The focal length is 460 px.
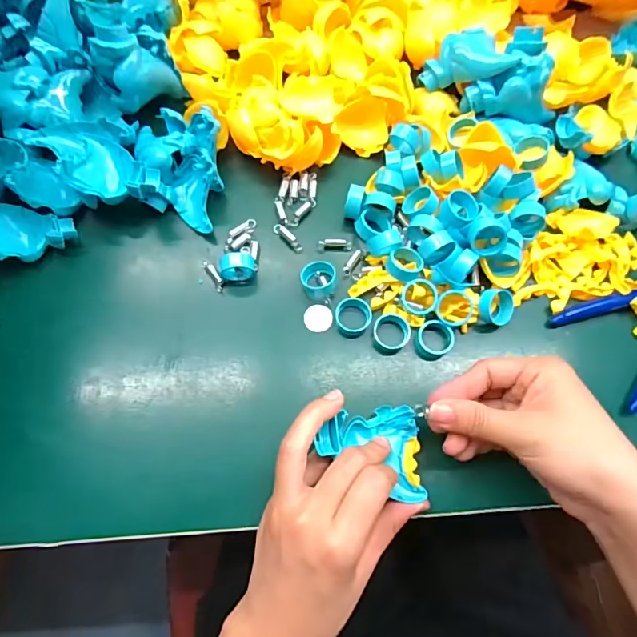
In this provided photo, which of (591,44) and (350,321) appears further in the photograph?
(591,44)

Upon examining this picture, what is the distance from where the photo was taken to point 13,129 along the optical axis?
35.9 cm

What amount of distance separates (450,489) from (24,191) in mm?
364

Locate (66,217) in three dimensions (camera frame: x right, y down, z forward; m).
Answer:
(-0.192, -0.077, 0.351)

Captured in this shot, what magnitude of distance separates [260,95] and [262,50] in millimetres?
43

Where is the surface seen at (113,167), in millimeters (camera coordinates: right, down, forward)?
(-153, -113, 345)

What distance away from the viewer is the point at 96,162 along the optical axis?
1.131 feet

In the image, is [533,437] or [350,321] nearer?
[533,437]

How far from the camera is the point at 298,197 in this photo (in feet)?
1.204

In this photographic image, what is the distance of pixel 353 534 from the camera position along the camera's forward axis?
24.1 centimetres

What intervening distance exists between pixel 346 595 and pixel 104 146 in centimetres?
34.6

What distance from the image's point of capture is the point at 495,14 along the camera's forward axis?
38.6 centimetres

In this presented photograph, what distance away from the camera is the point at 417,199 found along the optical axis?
1.141 feet

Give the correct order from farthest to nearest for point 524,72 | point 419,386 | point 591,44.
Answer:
point 591,44
point 524,72
point 419,386

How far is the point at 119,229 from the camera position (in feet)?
1.202

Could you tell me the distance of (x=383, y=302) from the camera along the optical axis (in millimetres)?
338

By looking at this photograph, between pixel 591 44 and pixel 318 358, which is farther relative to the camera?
pixel 591 44

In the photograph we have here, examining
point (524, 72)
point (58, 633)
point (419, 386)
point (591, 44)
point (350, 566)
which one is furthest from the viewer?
point (58, 633)

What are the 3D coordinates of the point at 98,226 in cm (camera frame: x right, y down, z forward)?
(-17.1, -7.1, 35.9)

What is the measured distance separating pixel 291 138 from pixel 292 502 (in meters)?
0.250

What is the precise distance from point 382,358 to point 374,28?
10.90 inches

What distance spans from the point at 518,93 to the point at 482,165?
7.3 cm

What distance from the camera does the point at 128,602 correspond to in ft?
3.051
